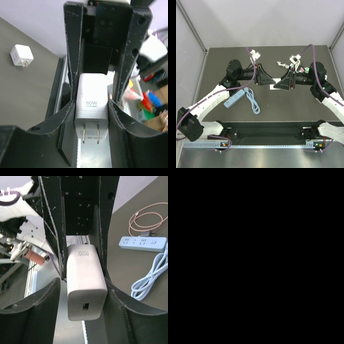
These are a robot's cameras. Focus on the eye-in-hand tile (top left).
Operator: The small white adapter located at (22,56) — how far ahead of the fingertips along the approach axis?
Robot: about 308 mm
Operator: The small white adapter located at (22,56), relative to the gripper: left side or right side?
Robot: left
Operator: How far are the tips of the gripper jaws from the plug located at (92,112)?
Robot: about 29 mm
